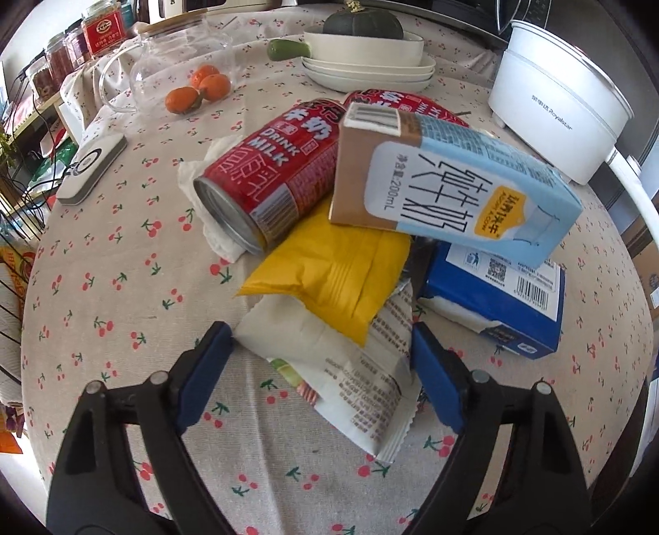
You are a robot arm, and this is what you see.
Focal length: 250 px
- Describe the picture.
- A gripper with blue pads reaches toward a pile of packets, cans and cartons on a cherry-print cloth, with a glass jug, bowls and a white pot behind.
- Is pixel (229, 349) farther from the camera than pixel (487, 180), or is it the other way around?
- pixel (229, 349)
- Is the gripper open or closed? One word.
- Open
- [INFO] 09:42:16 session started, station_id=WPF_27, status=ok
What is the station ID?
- The station ID is WPF_27.
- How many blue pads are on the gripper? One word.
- Two
